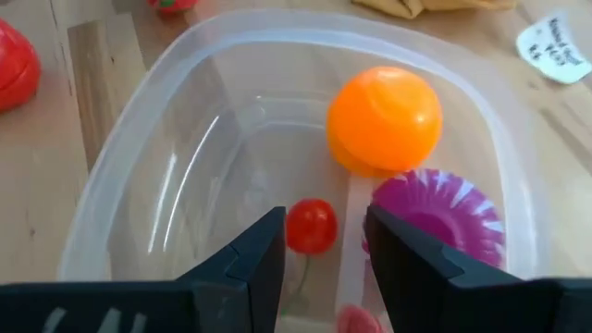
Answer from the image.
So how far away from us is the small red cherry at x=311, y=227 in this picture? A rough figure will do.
roughly 5 inches

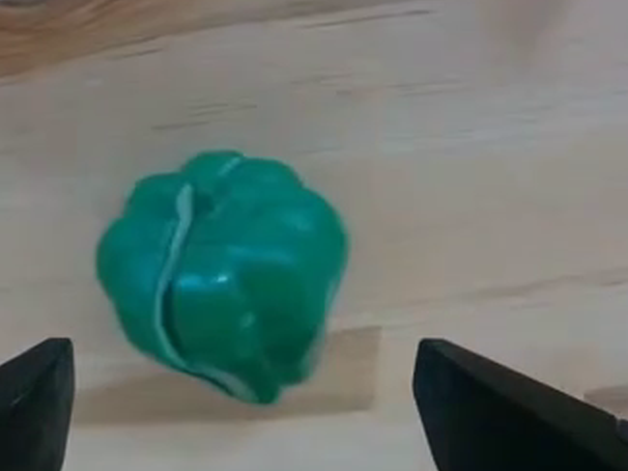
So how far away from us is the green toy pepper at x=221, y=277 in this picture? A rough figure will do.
roughly 5 inches

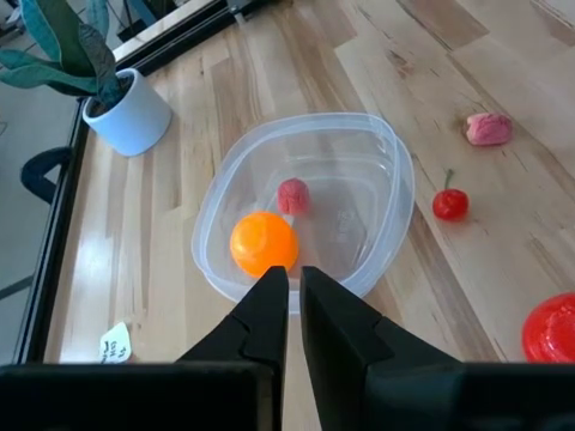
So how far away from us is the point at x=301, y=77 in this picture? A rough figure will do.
roughly 18 inches

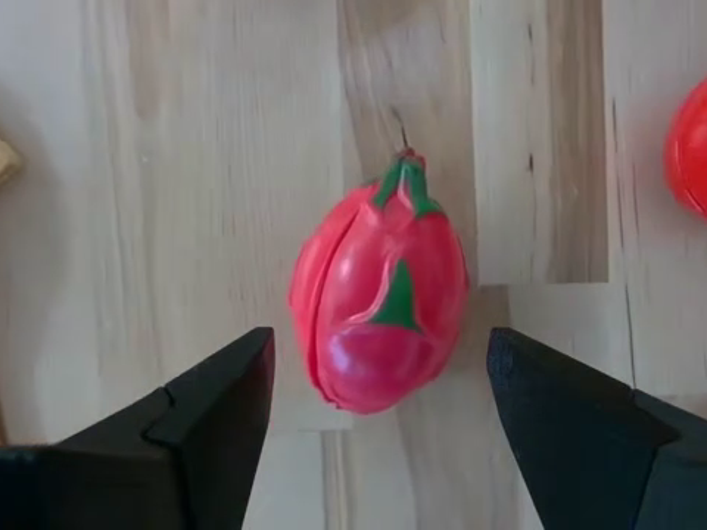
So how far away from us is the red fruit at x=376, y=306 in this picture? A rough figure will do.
roughly 4 inches

